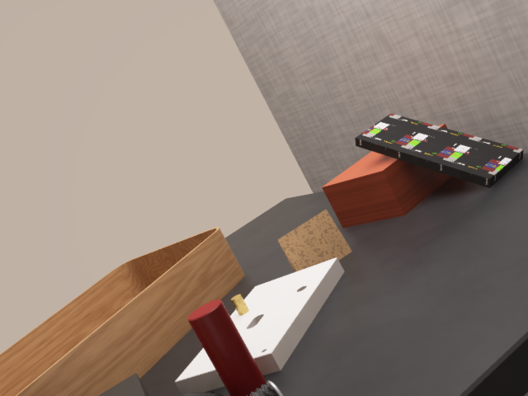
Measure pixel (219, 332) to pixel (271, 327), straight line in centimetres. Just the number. 9
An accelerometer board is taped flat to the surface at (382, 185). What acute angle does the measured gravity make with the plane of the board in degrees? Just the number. 0
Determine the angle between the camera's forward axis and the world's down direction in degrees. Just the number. 81
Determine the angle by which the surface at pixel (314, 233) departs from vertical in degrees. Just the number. 11
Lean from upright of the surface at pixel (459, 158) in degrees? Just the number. 60
